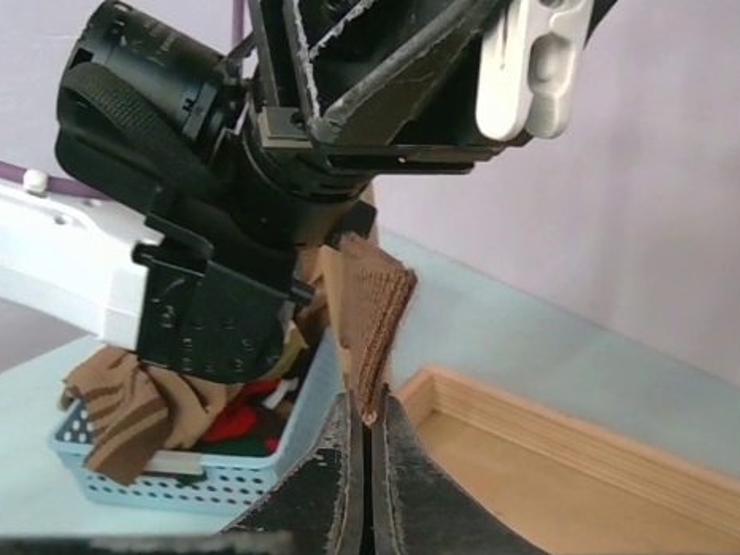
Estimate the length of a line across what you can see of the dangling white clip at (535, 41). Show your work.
True size ≈ 2.1 cm
Opposite edges: (486, 31), (582, 52)
Apparent size = √((582 − 486)² + (52 − 31)²) = 98 px
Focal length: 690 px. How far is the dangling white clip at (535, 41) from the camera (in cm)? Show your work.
Distance from the camera = focal length × true size ÷ apparent size = 690 × 2.1 ÷ 98 = 14.8 cm
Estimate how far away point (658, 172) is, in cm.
67.0
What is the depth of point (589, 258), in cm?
77.9
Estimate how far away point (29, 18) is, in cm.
74.3
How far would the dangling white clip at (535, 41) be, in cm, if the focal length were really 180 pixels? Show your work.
Distance from the camera = focal length × true size ÷ apparent size = 180 × 2.1 ÷ 98 = 3.9 cm
